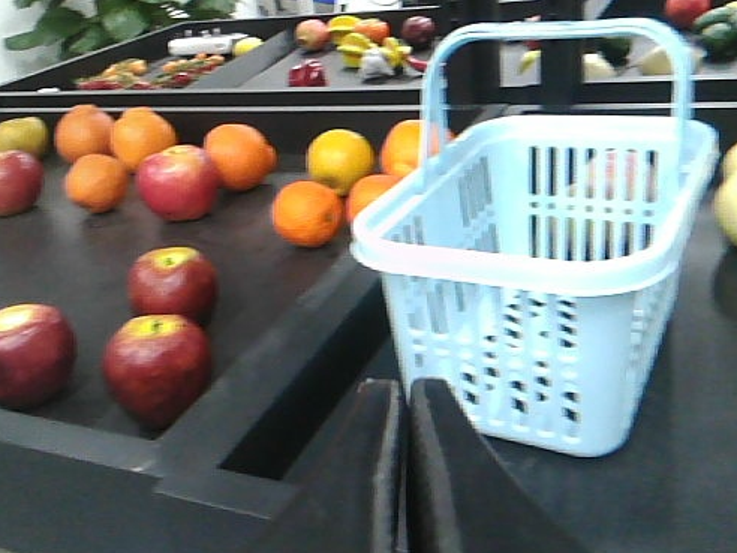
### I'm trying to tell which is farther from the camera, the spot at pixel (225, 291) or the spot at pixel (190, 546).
The farther one is the spot at pixel (225, 291).

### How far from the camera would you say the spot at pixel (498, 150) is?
The camera is 64.5cm from the spot at pixel (498, 150).

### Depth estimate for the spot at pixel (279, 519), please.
About 7.9cm from the camera.

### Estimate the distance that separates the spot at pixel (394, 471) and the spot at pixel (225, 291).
About 68.7cm apart.

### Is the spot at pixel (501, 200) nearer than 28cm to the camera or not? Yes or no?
no

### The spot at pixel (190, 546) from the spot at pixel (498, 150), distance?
Approximately 40.3cm.

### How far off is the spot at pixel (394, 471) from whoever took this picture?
Estimated at 9.2cm.

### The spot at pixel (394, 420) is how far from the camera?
It's roughly 10.1cm from the lens.

